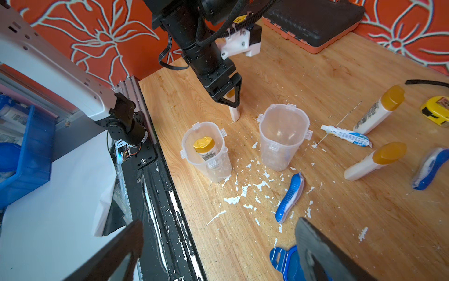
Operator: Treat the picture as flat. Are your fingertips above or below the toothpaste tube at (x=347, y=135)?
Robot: Below
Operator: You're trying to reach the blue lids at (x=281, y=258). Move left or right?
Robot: Right
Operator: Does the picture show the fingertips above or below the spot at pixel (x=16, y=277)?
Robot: Above
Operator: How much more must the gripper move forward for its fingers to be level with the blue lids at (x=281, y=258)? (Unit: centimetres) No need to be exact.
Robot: 11 centimetres
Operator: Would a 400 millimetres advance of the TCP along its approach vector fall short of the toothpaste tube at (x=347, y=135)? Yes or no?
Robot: No
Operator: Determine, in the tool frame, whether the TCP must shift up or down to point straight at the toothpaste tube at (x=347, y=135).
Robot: Down
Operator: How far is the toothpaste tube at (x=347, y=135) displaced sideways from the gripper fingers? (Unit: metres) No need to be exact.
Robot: 0.29 metres to the right
